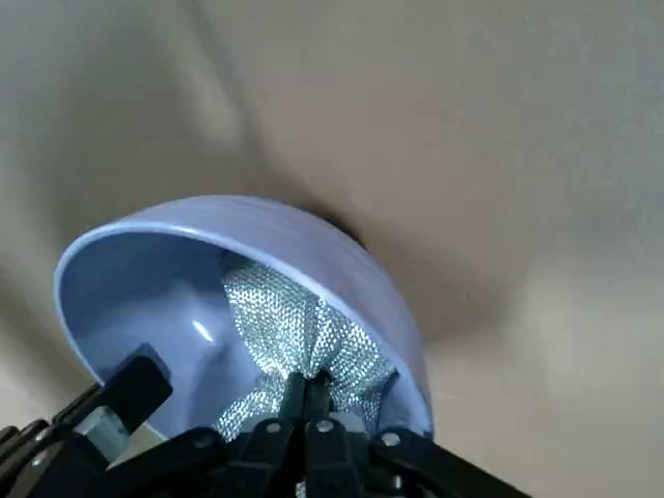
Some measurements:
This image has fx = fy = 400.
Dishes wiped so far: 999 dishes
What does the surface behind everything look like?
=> Plain, smooth and beige-grey
Looking at this photo, what's the depth of the spot at pixel (270, 436), in mm? Just the number.
=> 104
Farther one, the spot at pixel (389, 15) or the spot at pixel (518, 392)?
=> spot at pixel (518, 392)
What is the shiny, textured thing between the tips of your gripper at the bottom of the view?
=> A silver cloth
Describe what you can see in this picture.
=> Black gripper fingers are holding a sparkly silver cloth inside a tilted, bluish-purple bowl, with a plain beige-grey surface behind it.
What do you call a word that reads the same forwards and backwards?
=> A palindrome
Estimate depth: the silver sponge cloth near (285, 317). Answer in mm. Just the number.
=> 153
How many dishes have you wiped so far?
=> I have wiped 999 dishes so far.
